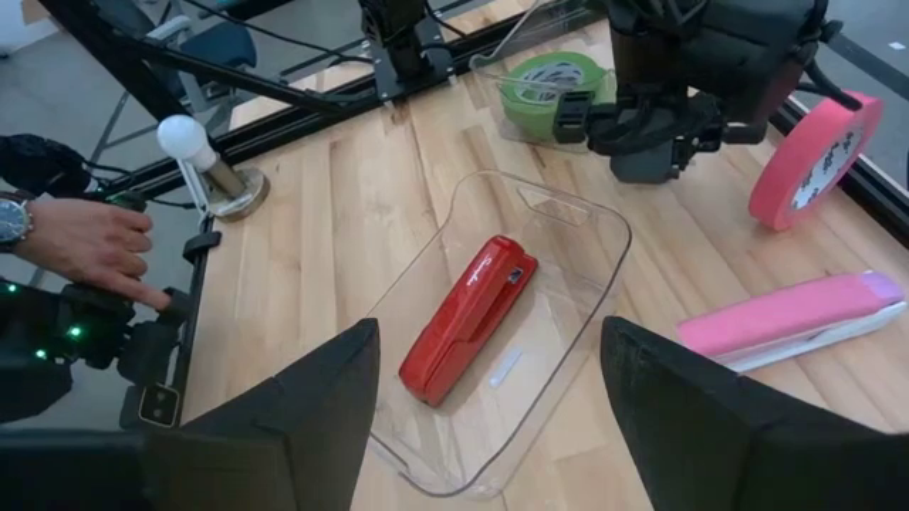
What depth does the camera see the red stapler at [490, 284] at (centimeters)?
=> 42.3
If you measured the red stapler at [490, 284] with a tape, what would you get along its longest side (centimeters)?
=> 16.9
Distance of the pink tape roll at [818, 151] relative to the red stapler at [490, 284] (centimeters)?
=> 27.6
